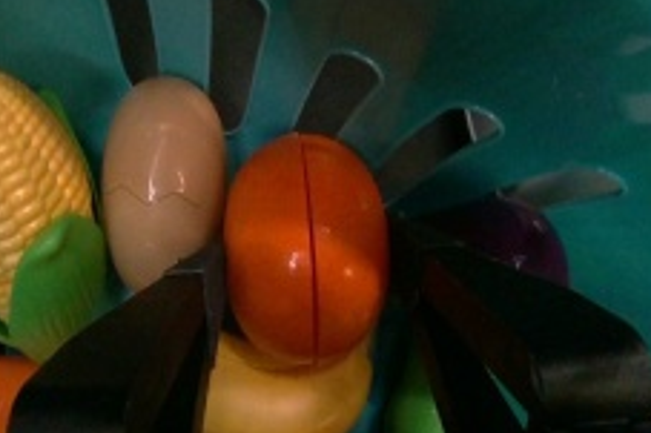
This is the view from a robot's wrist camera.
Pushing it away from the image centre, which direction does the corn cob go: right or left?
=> Left
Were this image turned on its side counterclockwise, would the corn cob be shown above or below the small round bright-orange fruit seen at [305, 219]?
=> Below
